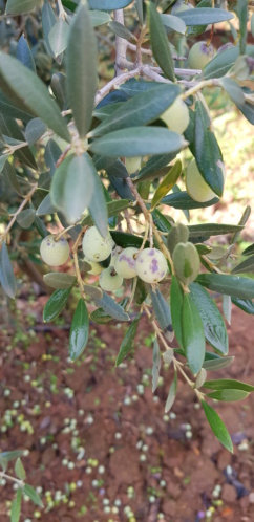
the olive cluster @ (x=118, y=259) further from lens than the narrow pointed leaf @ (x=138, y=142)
yep

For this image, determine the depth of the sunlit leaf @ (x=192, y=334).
43.4 centimeters

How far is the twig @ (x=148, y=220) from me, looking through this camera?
45.3 centimeters

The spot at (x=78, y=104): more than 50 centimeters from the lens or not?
nope

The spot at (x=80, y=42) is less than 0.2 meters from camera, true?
nope

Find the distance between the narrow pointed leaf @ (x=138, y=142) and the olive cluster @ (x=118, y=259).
13.6 centimeters

